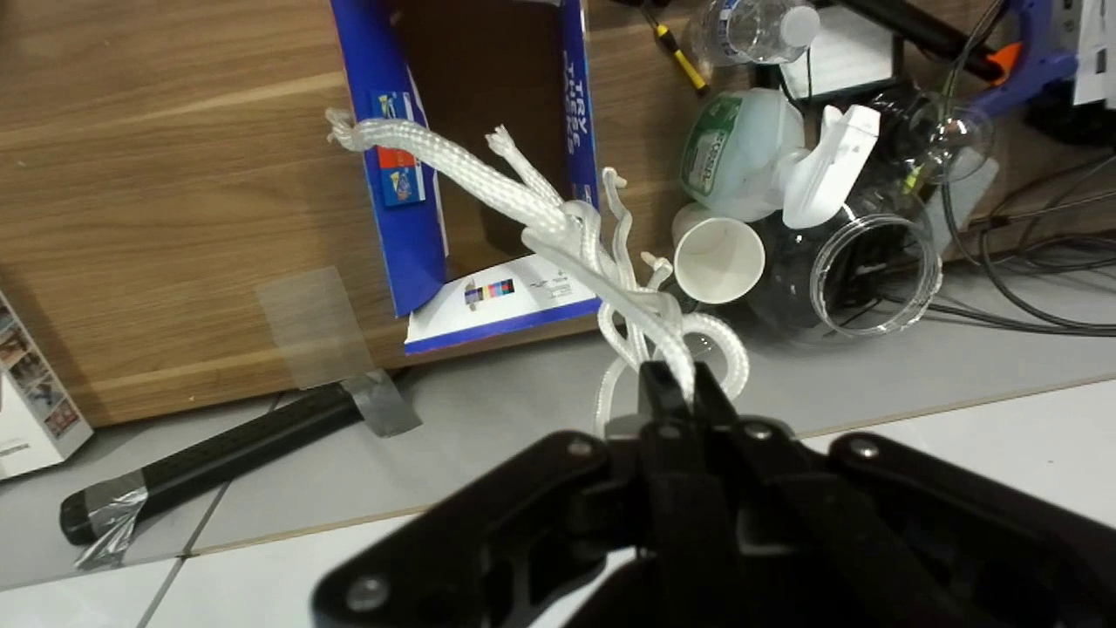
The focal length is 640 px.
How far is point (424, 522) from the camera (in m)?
0.100
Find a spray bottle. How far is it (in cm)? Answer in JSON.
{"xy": [741, 157], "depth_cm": 56.4}
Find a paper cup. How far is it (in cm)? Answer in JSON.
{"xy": [718, 262], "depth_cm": 64.8}
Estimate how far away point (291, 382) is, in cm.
74.9
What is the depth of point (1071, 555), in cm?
9.2
